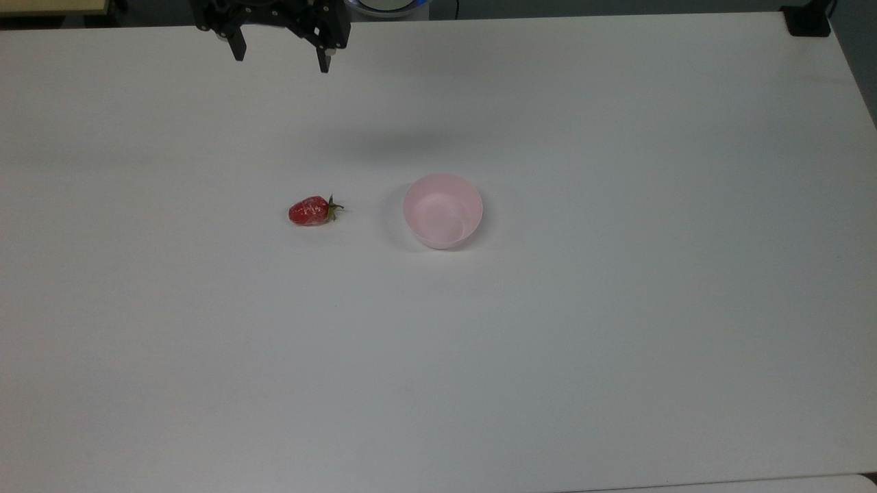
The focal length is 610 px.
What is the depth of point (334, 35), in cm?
59.5
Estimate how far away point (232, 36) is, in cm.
62.4
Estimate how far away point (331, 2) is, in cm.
56.3
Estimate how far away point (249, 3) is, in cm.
53.5
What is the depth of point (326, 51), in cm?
62.7
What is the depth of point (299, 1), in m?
0.56
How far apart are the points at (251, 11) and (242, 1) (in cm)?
3.6
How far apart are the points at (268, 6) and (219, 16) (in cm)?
7.4
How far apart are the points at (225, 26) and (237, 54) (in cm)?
4.3
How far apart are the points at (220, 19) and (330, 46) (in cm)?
11.2
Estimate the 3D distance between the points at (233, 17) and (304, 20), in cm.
6.7
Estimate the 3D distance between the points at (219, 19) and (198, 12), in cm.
2.5
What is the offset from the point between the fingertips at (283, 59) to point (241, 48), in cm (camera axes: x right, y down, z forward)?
-4.2, -0.9, -0.8
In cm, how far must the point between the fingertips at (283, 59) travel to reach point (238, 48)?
4.7
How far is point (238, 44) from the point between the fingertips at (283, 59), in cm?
4.7
